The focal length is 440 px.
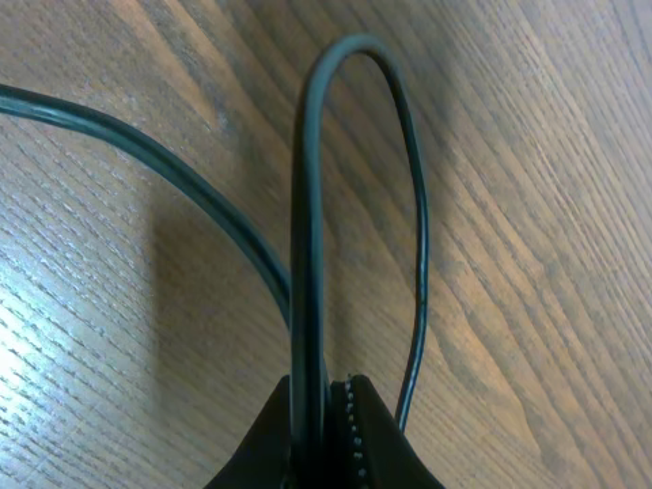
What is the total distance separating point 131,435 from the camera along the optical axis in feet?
0.469

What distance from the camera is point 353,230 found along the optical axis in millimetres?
170

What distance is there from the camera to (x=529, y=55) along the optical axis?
0.658 ft

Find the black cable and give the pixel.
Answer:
(311, 204)

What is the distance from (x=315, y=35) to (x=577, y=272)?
17.3 cm

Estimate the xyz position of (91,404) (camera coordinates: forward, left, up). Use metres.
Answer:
(0.138, 0.074, -0.050)

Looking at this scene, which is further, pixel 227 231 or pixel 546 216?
pixel 546 216

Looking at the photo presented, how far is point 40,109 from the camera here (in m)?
0.126

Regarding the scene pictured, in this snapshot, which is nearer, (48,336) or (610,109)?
(48,336)

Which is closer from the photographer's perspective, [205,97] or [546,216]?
[205,97]

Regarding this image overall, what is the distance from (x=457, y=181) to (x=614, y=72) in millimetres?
117

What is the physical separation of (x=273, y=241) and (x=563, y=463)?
19.9cm

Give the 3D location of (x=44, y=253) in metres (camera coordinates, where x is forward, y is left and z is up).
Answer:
(0.130, 0.083, -0.003)

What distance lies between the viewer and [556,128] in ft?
0.692

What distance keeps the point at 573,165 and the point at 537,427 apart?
0.435 ft

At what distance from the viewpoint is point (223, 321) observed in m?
0.152

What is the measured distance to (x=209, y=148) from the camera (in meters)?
0.146

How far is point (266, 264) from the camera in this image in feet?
0.494
